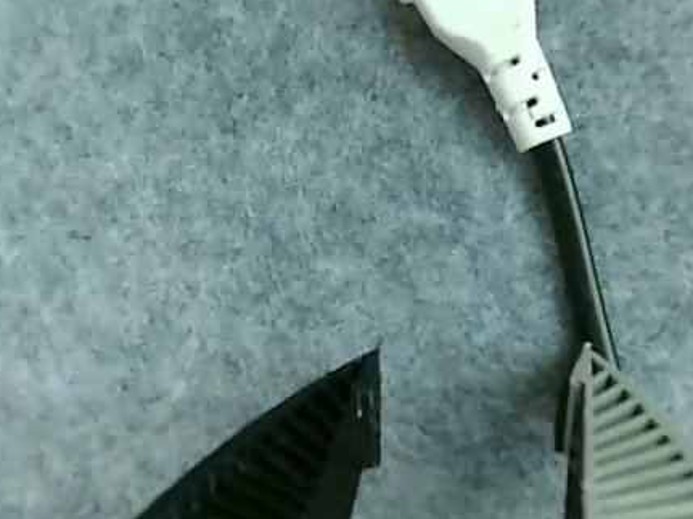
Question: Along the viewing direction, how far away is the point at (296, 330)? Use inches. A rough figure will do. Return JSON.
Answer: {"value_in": 5}

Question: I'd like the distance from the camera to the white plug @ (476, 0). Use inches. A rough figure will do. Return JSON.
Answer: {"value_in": 5}

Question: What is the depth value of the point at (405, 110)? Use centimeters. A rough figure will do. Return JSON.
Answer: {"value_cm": 14}

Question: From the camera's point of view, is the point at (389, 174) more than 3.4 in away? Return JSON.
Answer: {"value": true}

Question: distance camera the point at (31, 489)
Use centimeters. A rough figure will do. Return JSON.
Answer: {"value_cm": 15}

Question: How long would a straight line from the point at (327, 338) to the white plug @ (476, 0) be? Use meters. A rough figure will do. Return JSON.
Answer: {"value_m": 0.07}

